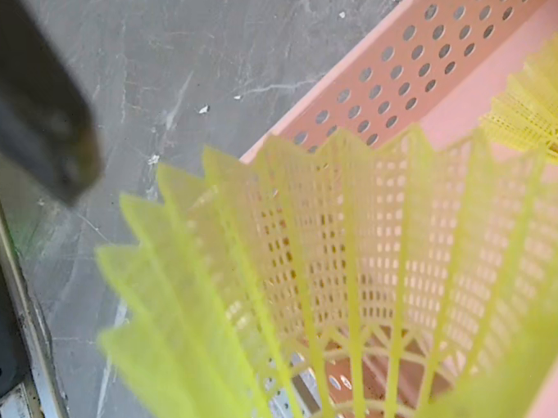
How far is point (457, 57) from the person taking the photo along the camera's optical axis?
1.002 feet

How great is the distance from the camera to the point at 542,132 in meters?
0.260

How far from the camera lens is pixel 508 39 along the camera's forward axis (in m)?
0.319

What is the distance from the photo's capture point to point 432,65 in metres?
0.299

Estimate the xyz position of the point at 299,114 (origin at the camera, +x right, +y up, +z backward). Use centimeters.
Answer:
(1.2, 4.3, -27.0)

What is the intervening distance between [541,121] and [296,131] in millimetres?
122

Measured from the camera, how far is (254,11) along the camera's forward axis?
1.361 ft

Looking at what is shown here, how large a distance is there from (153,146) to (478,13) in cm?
24.1

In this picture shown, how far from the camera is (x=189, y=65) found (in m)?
0.424

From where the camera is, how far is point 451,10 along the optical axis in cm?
27.8

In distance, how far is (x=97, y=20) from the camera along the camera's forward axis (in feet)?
1.573

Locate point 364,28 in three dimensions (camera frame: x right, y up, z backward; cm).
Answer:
(6.1, 11.5, -37.1)

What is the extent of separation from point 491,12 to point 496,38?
2.2 cm

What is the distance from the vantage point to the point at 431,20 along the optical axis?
0.274 metres

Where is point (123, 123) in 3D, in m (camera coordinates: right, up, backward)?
(-0.112, 0.060, -0.434)
